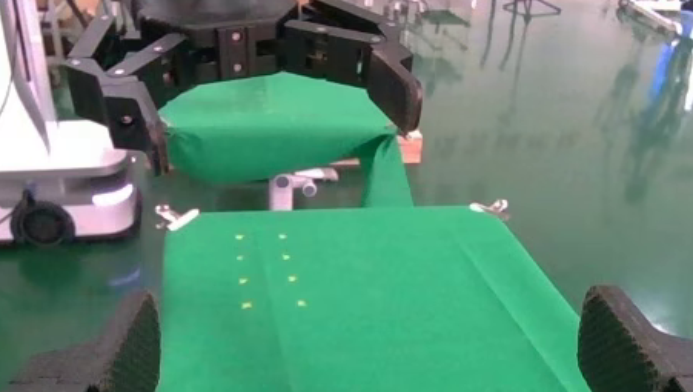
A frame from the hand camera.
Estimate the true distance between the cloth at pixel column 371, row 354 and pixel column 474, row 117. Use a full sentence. Taking depth into account, the cloth at pixel column 371, row 354 and pixel column 474, row 117 are 8.5 feet apart.
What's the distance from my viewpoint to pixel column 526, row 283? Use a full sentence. Along the camera's viewing axis, pixel column 526, row 283 is 3.3 feet out.
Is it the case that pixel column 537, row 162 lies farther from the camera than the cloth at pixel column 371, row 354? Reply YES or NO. YES
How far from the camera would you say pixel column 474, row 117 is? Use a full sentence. The estimated depth of pixel column 474, row 117 from the camera is 10.9 feet.
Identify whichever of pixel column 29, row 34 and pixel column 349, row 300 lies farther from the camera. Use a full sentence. Of pixel column 29, row 34 and pixel column 349, row 300, the more remote from the camera is pixel column 29, row 34.
